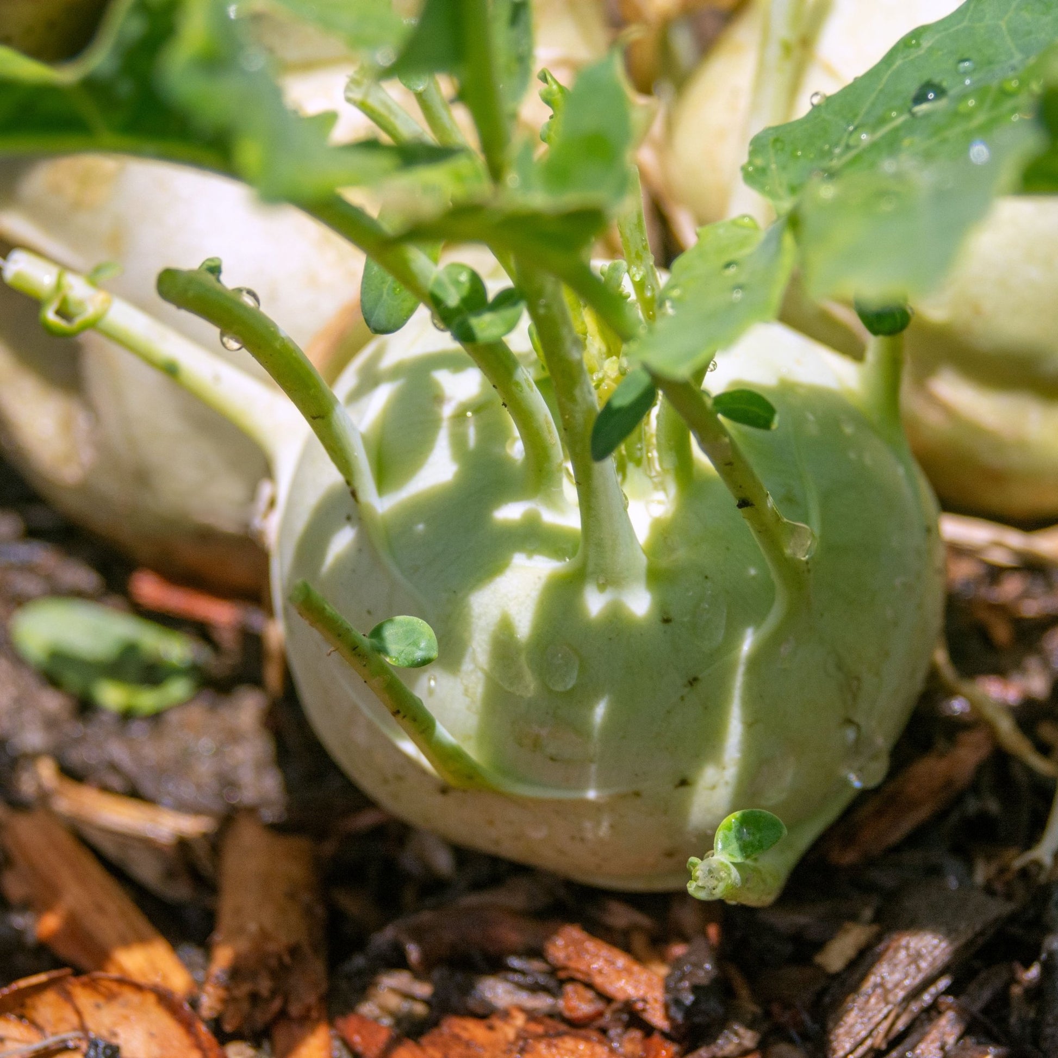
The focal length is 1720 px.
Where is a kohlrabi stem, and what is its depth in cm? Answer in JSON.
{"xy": [294, 387], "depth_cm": 20.2}
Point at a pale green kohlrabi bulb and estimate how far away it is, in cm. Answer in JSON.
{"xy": [610, 654], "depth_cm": 20.7}
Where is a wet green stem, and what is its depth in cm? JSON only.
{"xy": [578, 420], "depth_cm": 18.6}
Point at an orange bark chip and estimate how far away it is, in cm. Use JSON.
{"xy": [608, 972], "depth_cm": 23.7}
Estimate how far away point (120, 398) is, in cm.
29.3
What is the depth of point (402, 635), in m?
0.19
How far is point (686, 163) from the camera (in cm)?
29.0
